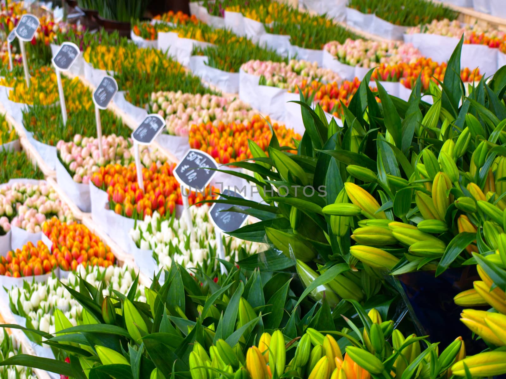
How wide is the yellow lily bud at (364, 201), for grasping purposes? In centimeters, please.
3.4 cm
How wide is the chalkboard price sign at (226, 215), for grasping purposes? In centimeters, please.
12.0 cm
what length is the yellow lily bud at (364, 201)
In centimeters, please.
10.6 cm
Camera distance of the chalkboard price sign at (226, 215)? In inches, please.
80.4 in
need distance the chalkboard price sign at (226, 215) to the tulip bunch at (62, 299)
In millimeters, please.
607 mm
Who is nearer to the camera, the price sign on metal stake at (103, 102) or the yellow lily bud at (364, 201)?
the yellow lily bud
